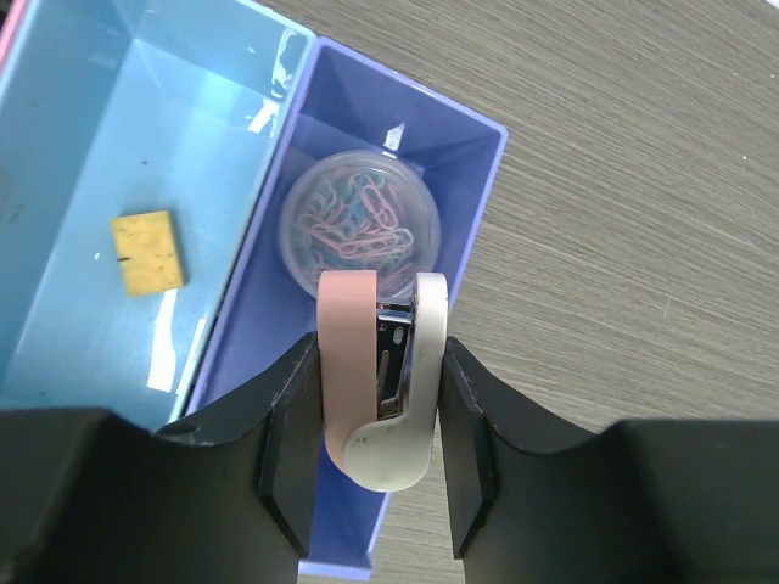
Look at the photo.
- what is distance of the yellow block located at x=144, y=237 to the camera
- Roughly 190 mm
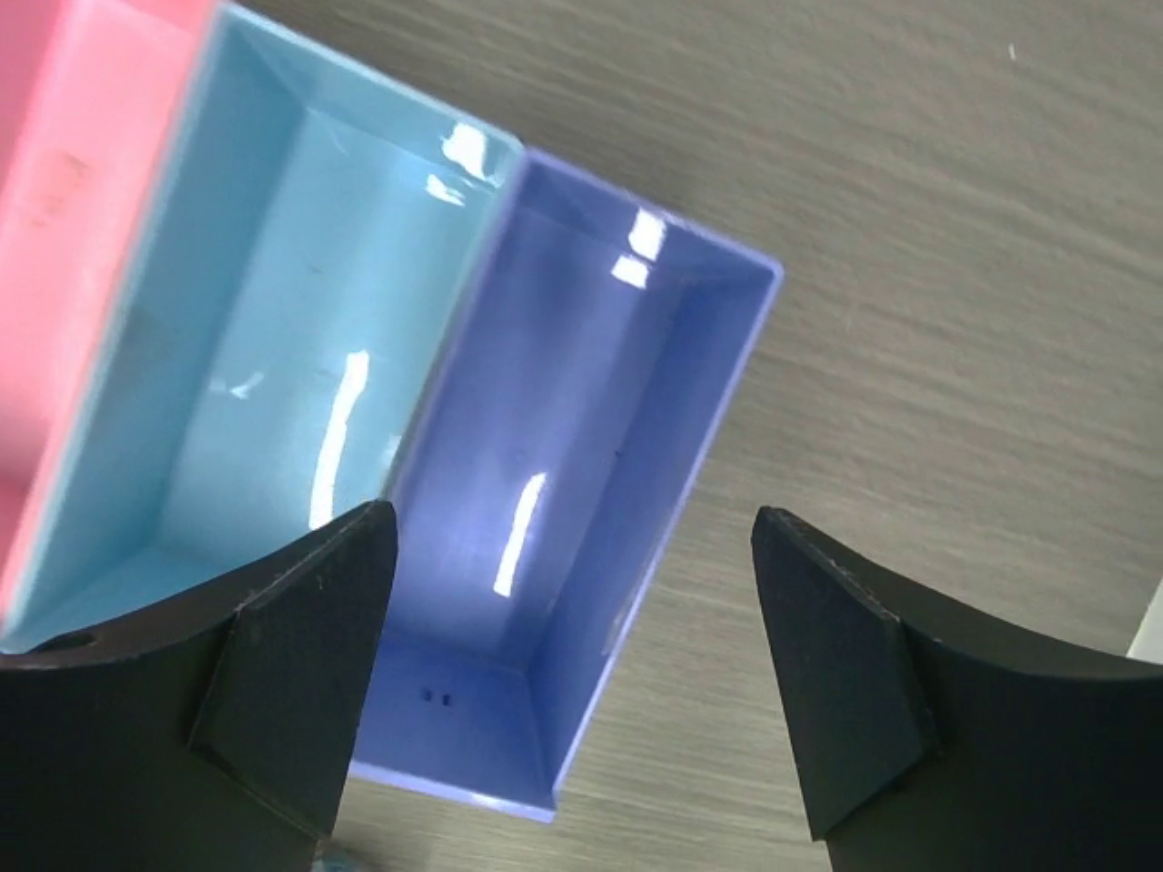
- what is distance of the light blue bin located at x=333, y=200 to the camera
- Roughly 231 mm
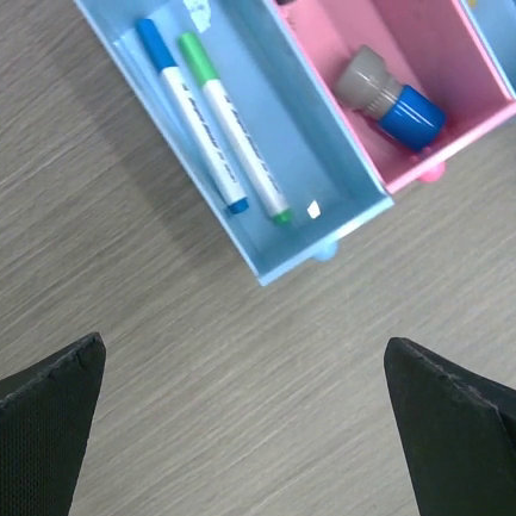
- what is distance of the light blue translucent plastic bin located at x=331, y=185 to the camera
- Roughly 291 mm
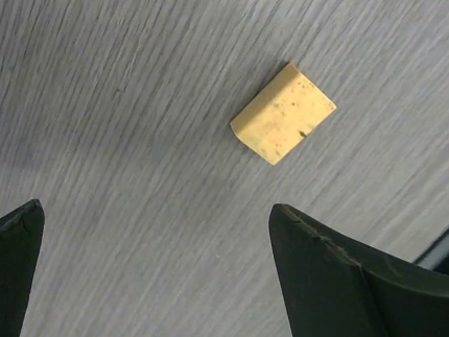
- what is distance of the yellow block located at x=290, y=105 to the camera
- Roughly 146 mm
